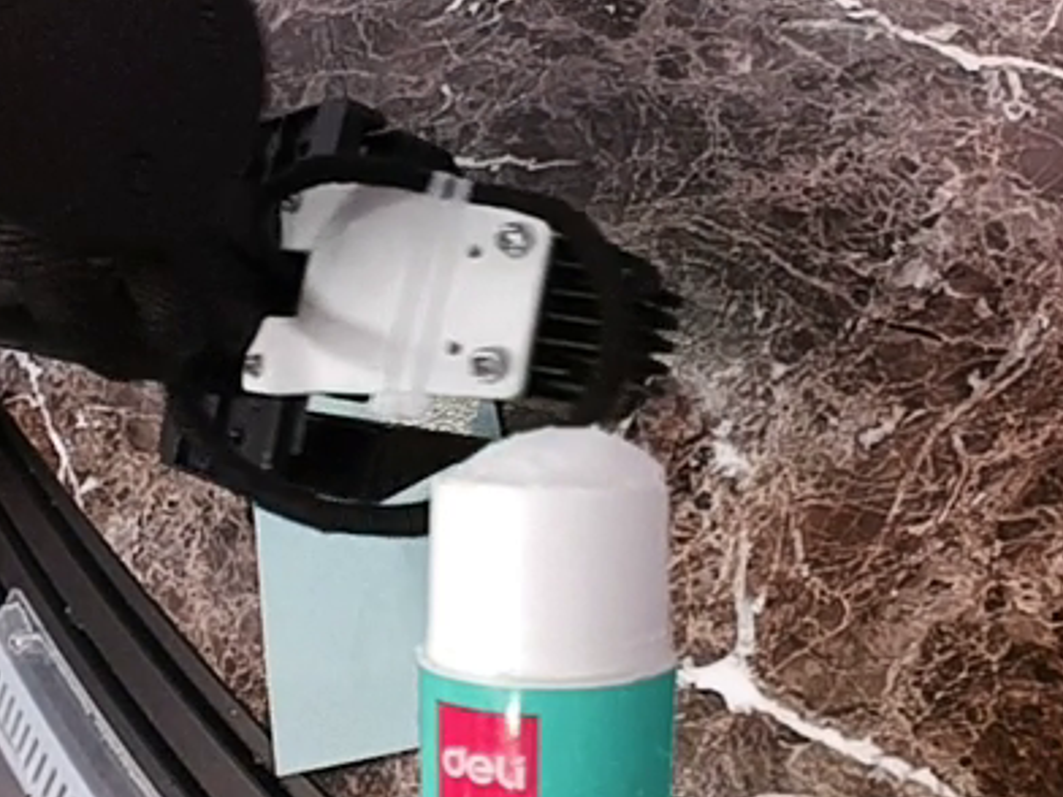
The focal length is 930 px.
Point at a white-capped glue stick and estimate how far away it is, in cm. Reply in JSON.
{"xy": [549, 662], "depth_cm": 7.1}
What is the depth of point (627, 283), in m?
0.177
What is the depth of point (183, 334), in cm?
19.7
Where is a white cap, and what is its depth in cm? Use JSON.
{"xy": [549, 527], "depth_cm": 7.3}
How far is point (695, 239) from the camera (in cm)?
30.9
